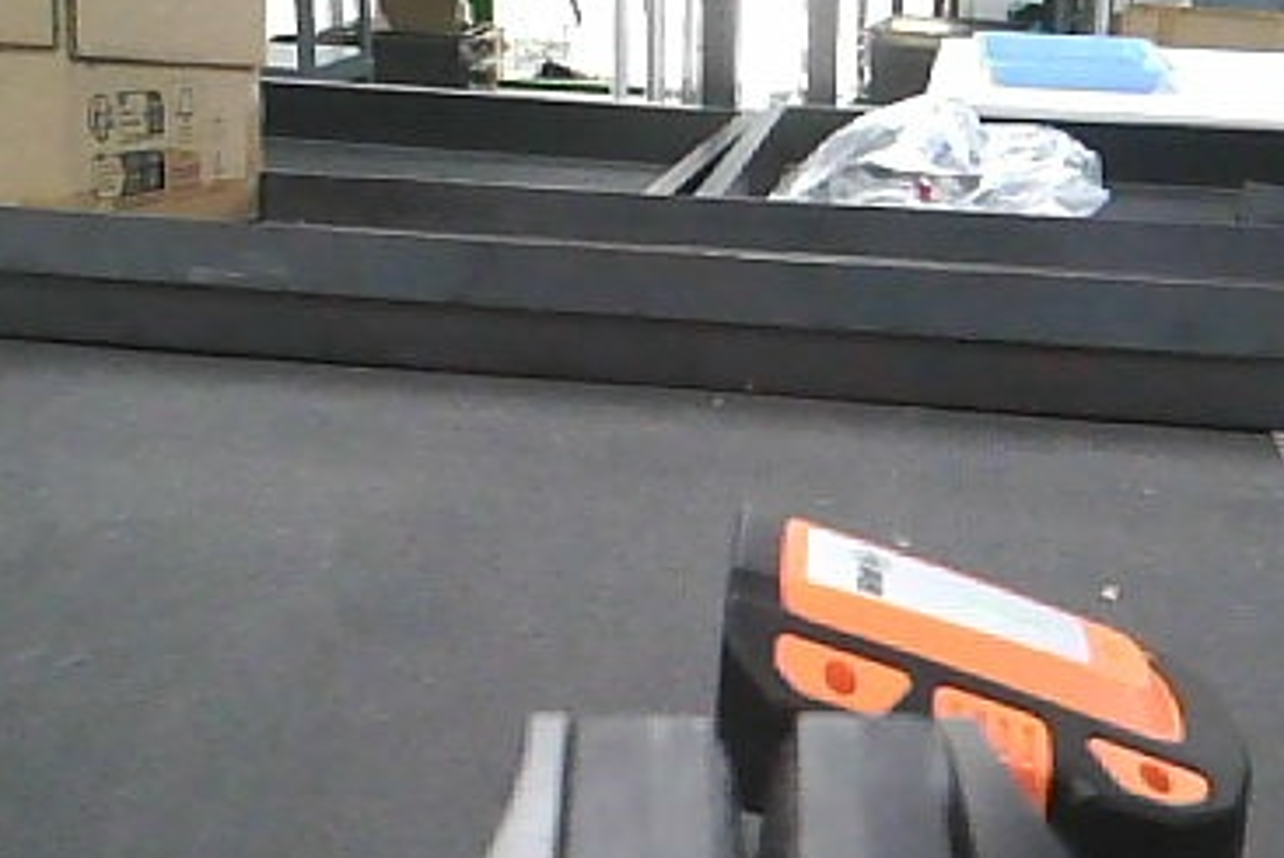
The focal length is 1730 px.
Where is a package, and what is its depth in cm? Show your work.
Location: (918, 152)
Edge pixels: (823, 147), (1099, 163)
Size in the image = √((1099 - 823)² + (163 - 147)²) = 276 px
Physical size ≈ 27.5 cm
Depth = focal length · physical size / size in the image = 1730 · 27.5 / 276 = 172.4 cm
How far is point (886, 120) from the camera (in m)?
1.72
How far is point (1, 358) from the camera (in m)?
0.98
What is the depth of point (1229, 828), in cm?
30.7
